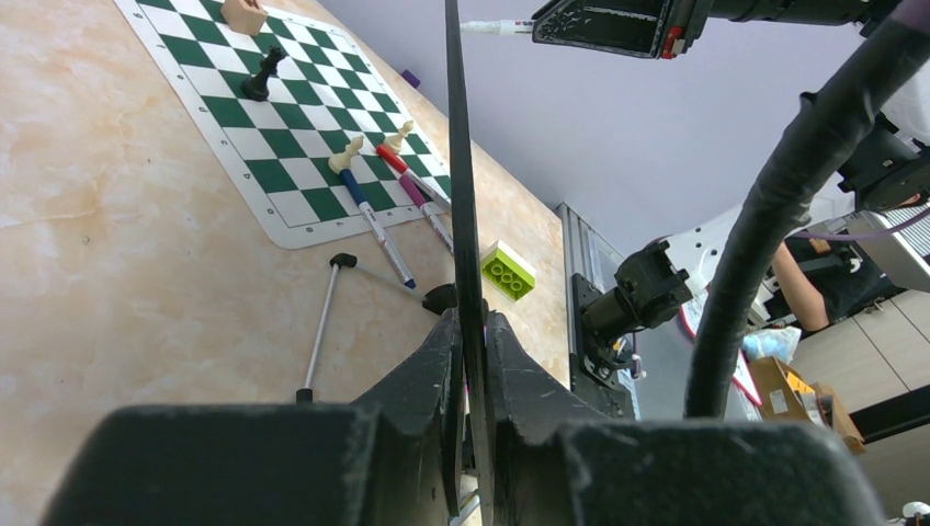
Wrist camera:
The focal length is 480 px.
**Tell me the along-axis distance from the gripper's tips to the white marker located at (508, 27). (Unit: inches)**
9.7 in

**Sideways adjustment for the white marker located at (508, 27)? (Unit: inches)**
Right: 0.9 in

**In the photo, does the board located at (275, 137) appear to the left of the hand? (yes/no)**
Yes

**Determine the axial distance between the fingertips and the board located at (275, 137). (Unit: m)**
0.304 m

